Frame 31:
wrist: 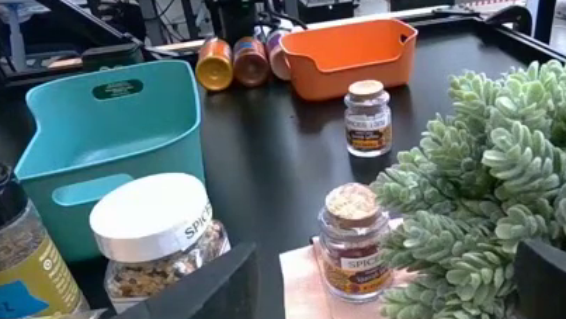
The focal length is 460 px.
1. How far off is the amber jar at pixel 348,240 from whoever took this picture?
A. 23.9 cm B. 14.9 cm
A. 23.9 cm
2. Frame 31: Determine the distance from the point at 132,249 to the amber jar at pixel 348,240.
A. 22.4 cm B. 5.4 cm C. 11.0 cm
C. 11.0 cm
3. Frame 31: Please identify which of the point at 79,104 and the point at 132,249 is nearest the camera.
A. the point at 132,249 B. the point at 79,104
A. the point at 132,249
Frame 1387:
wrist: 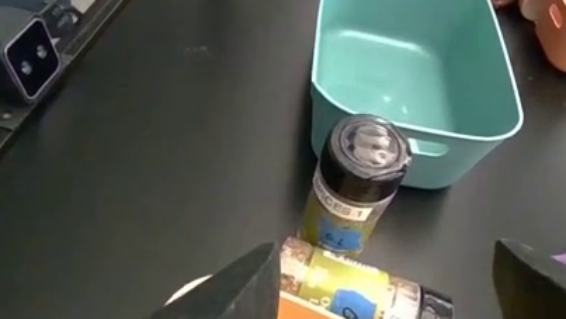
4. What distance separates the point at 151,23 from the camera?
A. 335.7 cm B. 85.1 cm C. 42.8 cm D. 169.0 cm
C. 42.8 cm
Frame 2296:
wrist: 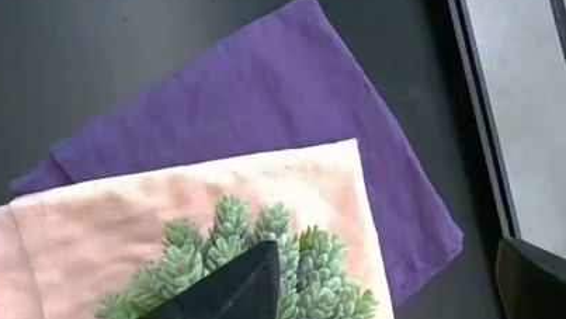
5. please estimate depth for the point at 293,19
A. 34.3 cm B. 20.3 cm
A. 34.3 cm
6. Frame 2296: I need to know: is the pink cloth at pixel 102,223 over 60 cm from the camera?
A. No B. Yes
A. No
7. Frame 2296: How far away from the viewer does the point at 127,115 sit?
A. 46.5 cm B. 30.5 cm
B. 30.5 cm
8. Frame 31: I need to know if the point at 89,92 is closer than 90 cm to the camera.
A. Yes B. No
A. Yes
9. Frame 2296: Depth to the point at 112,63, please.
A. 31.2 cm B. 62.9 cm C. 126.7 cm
A. 31.2 cm
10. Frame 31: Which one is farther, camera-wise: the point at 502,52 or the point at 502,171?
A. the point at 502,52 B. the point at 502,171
A. the point at 502,52
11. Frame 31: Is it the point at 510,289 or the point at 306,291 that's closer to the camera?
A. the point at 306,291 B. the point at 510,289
B. the point at 510,289
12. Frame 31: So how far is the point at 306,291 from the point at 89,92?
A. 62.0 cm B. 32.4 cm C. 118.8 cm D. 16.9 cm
B. 32.4 cm
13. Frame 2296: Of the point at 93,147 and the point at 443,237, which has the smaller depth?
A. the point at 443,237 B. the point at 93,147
B. the point at 93,147
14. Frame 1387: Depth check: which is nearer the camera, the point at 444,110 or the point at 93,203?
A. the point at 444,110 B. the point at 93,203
B. the point at 93,203
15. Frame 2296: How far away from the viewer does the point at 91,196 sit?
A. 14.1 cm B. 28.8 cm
B. 28.8 cm
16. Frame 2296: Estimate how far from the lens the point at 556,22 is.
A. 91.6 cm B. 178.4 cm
B. 178.4 cm
